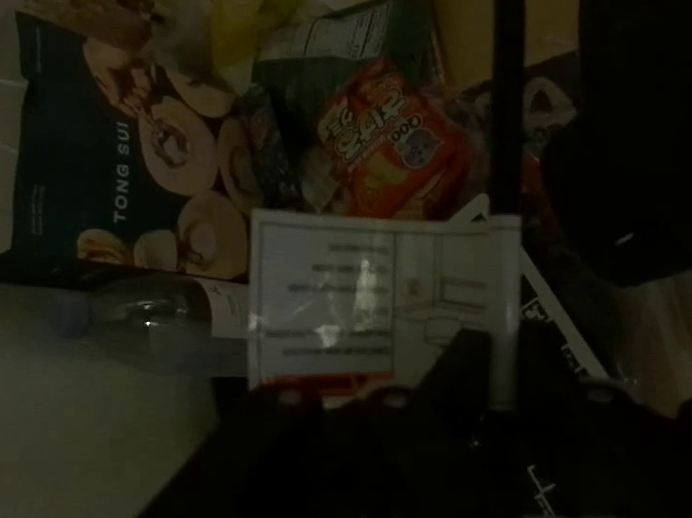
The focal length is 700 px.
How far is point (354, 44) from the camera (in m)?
0.658
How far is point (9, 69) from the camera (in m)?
0.576
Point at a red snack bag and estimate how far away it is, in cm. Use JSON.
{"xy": [394, 144], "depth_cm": 59.1}
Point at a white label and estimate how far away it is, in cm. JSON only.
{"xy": [227, 294], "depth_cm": 56.2}
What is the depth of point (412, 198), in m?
0.579
